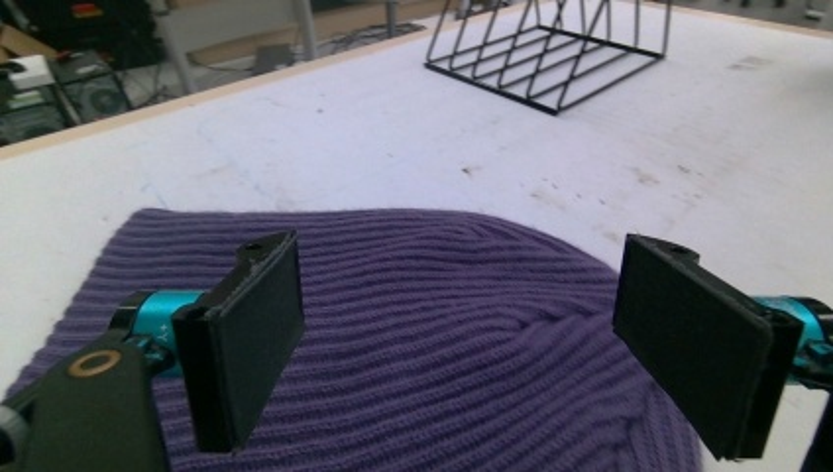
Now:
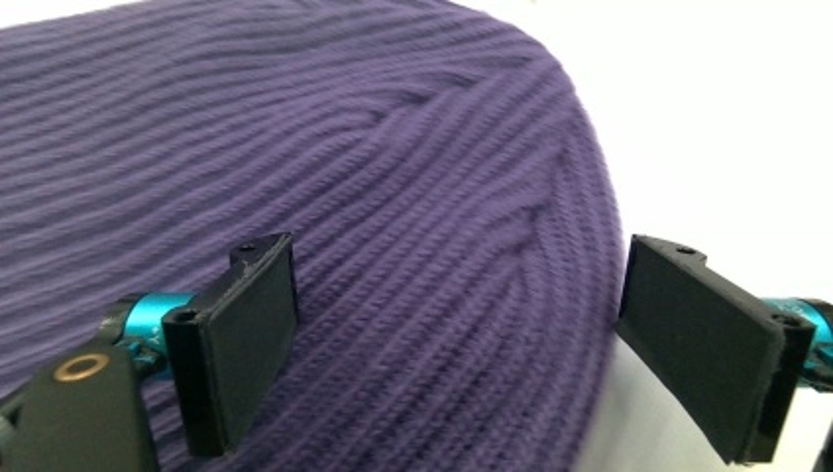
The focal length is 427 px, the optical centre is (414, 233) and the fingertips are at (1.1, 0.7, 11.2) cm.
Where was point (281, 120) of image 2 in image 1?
[457, 312]
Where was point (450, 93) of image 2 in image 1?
[575, 318]
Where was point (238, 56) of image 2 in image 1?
[432, 260]
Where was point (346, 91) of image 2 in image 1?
[502, 301]
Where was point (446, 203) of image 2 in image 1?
[564, 399]
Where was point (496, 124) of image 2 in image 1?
[606, 349]
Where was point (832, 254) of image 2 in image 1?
out of view
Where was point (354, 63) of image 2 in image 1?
[507, 281]
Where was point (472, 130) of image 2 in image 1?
[588, 349]
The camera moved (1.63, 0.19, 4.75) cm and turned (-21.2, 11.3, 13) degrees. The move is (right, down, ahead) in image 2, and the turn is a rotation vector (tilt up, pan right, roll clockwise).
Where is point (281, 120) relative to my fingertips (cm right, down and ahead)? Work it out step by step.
Match in image 1: (457, 312)
Lens distortion: small
Without the rotation = (457, 312) rotated by (21.2, -11.3, -13) degrees = (371, 151)
Parallax in x = 371 - 281 = 90 px
Pixels from centre = 371 - 414 = -43 px
Depth = (focal length * move right - pixels from centre * move ahead) / parallax = (427 * 1.63 - (-43) * 4.75) / 90 = (696.01 - (-204.25)) / 90 = 900.26 / 90 = 10.0 cm
Right of the camera = (x - centre x) * depth / focal length = (281 - 414) * 10.0 / 427 = -3.1 cm
Down from the camera = (y - centre y) * depth / focal length = (120 - 233) * 10.0 / 427 = -2.6 cm
From the fingertips = (right, down, depth) - fingertips = (-3.1, -2.6, 10.0) - (1.1, 0.7, 11.2) = (-4.2, -3.3, -1.2) cm
Would the fingertips close on that exact spot? no
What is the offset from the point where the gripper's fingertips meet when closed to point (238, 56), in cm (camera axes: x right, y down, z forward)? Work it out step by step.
Match in image 1: (432, 260)
Lens distortion: small
Without the rotation = (432, 260) rotated by (21.2, -11.3, -13) degrees = (333, 103)
Parallax in x = 333 - 238 = 95 px
Pixels from centre = 333 - 414 = -81 px
Depth = (focal length * move right - pixels from centre * move ahead) / parallax = (427 * 1.63 - (-81) * 4.75) / 95 = (696.01 - (-384.75)) / 95 = 1080.76 / 95 = 11.4 cm
Right of the camera = (x - centre x) * depth / focal length = (238 - 414) * 11.4 / 427 = -4.7 cm
Down from the camera = (y - centre y) * depth / focal length = (56 - 233) * 11.4 / 427 = -4.7 cm
From the fingertips = (right, down, depth) - fingertips = (-4.7, -4.7, 11.4) - (1.1, 0.7, 11.2) = (-5.8, -5.4, 0.2) cm
Would the fingertips close on that exact spot? no
